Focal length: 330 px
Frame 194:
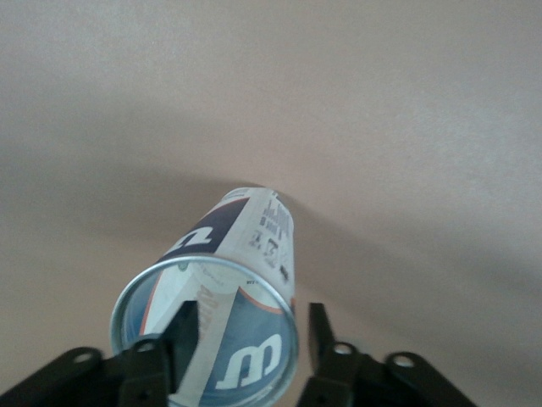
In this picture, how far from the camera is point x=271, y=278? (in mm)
146 millimetres
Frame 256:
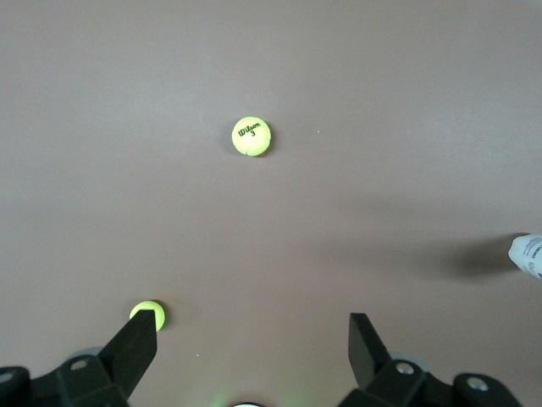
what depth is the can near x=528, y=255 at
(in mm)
568 millimetres
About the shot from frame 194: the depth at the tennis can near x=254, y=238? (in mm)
174 millimetres
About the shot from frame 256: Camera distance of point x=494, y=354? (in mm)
666 millimetres
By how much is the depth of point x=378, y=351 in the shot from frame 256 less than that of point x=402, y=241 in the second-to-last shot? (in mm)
213 millimetres
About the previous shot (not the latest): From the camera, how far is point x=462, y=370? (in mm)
359 millimetres
